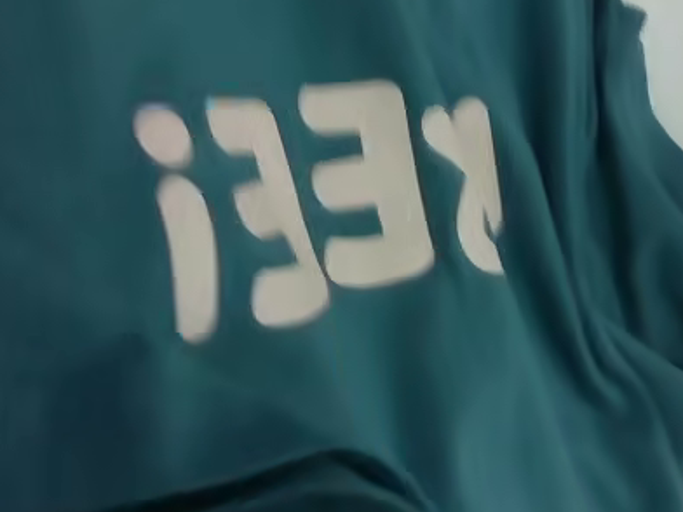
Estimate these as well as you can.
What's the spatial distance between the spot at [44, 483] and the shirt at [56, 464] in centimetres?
0.4 cm.
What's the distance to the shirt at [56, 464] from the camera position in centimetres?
18.8 cm.
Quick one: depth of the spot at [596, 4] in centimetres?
42.4 cm.
